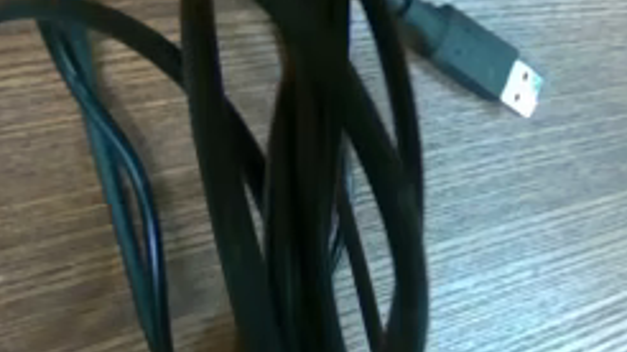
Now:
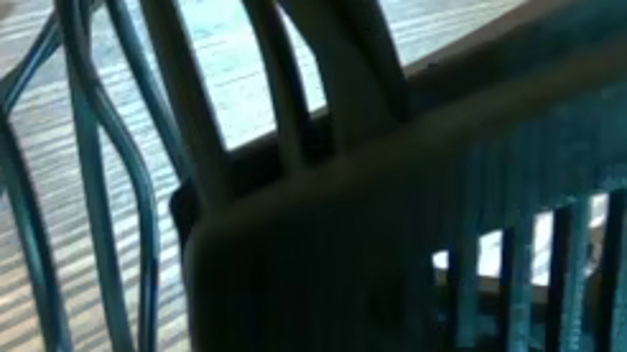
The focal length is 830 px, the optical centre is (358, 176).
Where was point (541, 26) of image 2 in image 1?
moved
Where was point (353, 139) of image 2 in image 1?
moved
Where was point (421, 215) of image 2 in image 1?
moved
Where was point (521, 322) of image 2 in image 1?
moved
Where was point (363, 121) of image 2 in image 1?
moved
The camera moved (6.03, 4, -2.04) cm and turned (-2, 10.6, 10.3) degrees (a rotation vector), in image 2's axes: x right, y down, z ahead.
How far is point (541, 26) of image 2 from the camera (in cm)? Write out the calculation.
In image 1: it moved, so can't triangulate
Depth ≈ 8.6 cm
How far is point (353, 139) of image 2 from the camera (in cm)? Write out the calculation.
In image 1: it moved, so can't triangulate
Depth ≈ 8.2 cm
